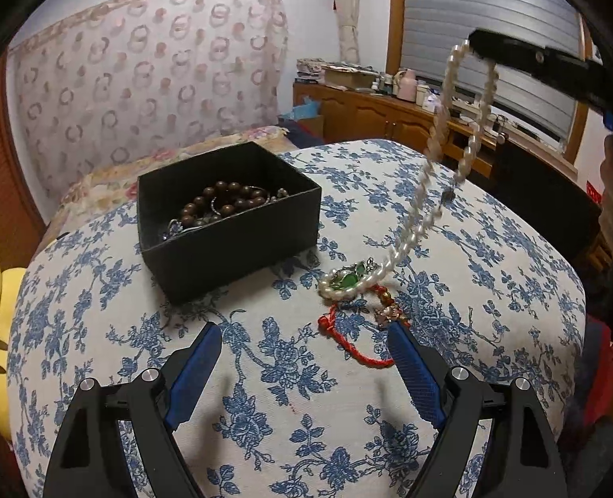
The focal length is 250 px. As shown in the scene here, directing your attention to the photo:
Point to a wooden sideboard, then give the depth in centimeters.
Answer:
[385,111], 130.4 centimeters

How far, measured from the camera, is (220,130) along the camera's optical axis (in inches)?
71.93

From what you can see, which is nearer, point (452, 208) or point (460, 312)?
point (460, 312)

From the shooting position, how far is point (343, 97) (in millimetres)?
1529

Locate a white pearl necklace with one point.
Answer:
(437, 146)

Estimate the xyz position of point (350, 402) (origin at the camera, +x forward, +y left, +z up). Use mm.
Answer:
(117, -25, -86)

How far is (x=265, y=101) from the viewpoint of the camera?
6.065ft

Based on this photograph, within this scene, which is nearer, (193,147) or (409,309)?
(409,309)

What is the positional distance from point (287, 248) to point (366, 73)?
1804mm

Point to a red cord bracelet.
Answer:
(357, 338)

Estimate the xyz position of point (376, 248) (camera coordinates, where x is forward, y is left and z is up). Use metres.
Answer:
(0.210, -0.061, 0.001)

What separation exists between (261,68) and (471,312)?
7.228 feet

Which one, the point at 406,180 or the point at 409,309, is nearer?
the point at 409,309

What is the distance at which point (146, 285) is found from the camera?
6.66 inches

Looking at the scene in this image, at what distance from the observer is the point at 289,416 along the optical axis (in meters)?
0.110

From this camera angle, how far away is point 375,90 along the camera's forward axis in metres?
1.476

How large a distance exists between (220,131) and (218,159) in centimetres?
195.8

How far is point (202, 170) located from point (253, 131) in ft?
4.130

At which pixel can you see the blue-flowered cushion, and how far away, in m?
(298, 386), 0.124 m

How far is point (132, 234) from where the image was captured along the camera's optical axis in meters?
0.215

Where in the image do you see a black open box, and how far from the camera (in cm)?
(225, 223), 14.1 cm

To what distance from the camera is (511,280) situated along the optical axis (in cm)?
18.5
